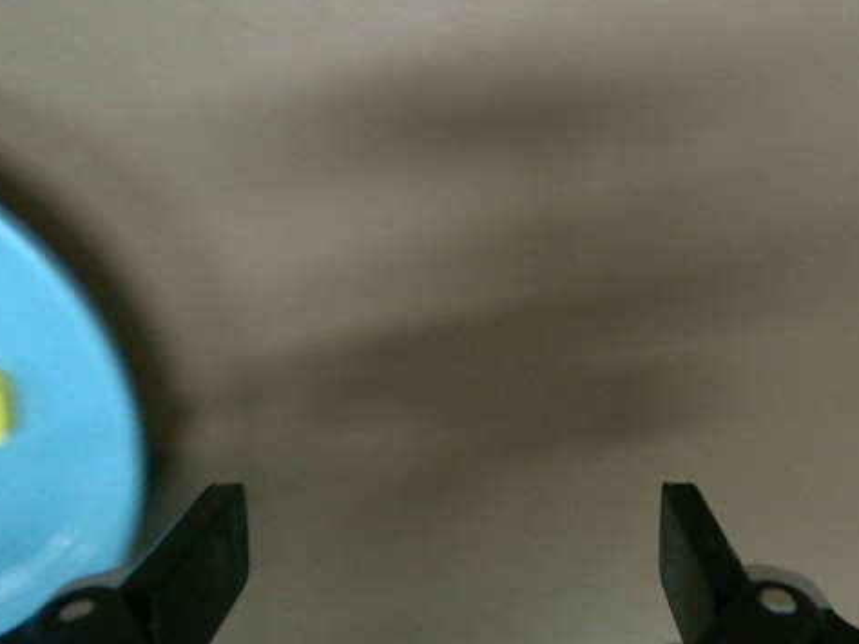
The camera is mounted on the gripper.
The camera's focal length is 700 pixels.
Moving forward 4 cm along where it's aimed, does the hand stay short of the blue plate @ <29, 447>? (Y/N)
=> Y
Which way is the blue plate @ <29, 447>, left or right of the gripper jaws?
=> left
